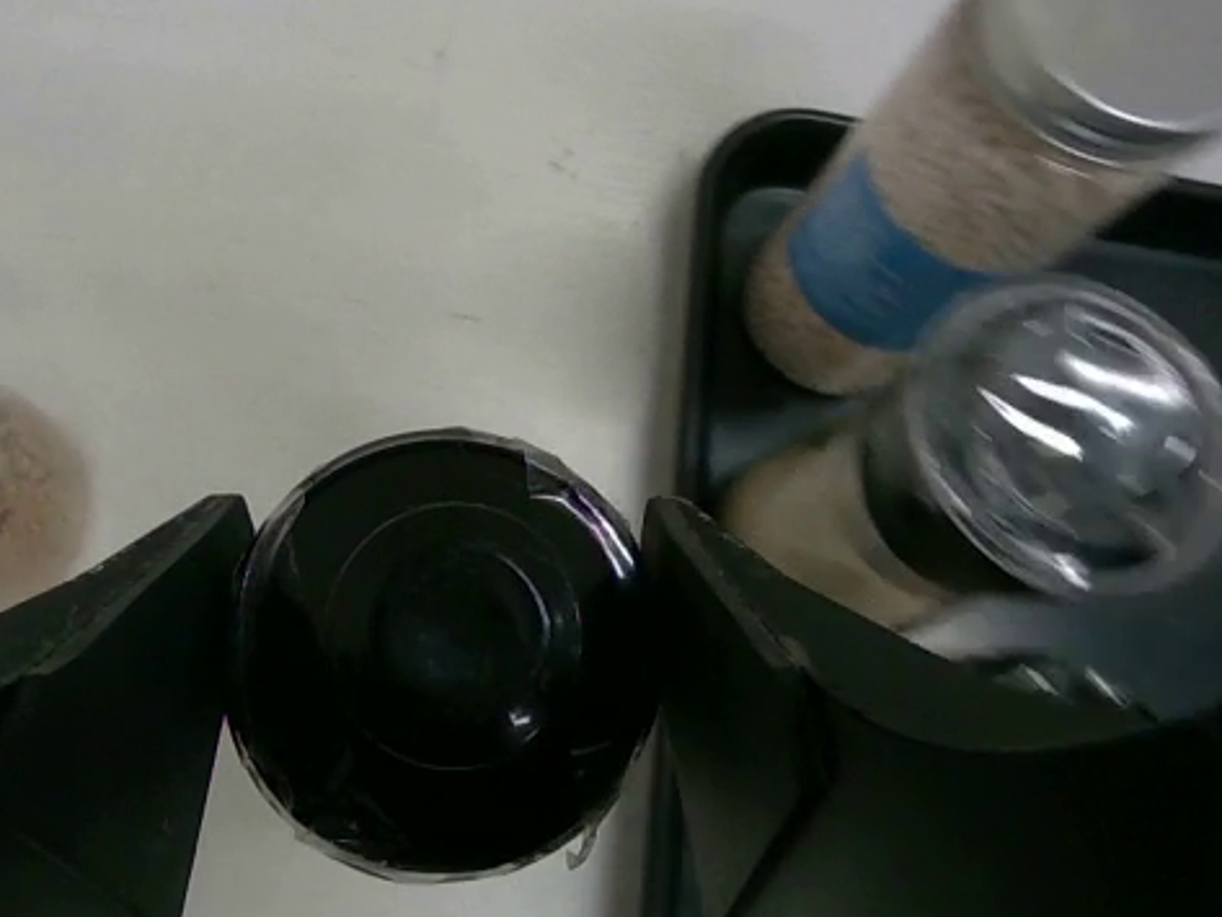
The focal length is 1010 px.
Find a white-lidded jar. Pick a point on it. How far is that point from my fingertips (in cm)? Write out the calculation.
Where the fingertips would meet: pixel (444, 521), depth ≈ 14.9 cm
White-lidded jar: pixel (1101, 47), depth ≈ 19.0 cm
Forward = object depth − fingertip depth = 19.0 − 14.9 = 4.1 cm
Right of the fingertips ≈ 12.4 cm
Down from the fingertips ≈ -8.6 cm
Distance = √(forward² + right² + down²) = √(4.1² + 12.4² + (-8.6)²) = 15.6 cm
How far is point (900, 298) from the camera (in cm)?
26.0
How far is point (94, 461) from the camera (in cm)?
29.6
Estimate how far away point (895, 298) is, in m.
0.26
